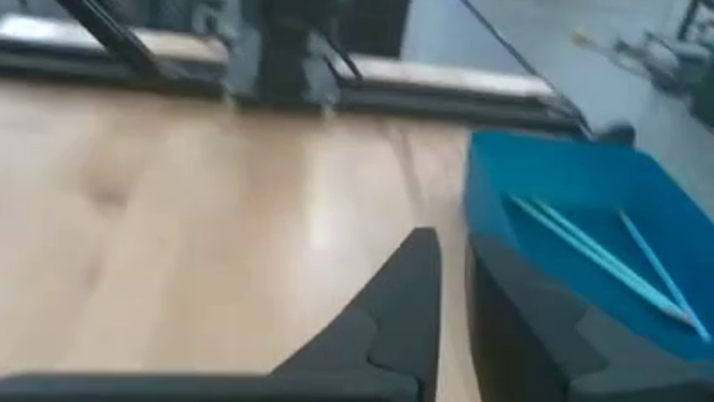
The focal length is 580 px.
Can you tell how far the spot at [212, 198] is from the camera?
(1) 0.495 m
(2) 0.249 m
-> (1)
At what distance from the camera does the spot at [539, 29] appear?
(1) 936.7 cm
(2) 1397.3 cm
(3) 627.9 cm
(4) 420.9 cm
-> (4)
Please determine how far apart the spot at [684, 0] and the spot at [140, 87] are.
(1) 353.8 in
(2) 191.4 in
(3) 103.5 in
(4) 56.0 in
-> (2)
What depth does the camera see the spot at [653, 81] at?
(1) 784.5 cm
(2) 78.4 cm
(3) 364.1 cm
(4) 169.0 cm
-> (3)
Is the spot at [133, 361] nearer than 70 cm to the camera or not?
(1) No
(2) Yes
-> (2)
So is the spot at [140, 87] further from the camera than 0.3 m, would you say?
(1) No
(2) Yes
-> (2)
